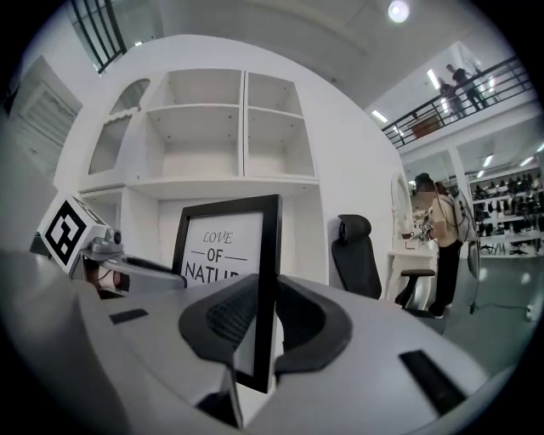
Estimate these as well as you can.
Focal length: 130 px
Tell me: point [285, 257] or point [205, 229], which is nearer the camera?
Point [205, 229].

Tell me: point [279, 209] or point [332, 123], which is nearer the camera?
Point [279, 209].

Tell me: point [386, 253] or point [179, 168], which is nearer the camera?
Point [179, 168].

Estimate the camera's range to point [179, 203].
54.9cm.

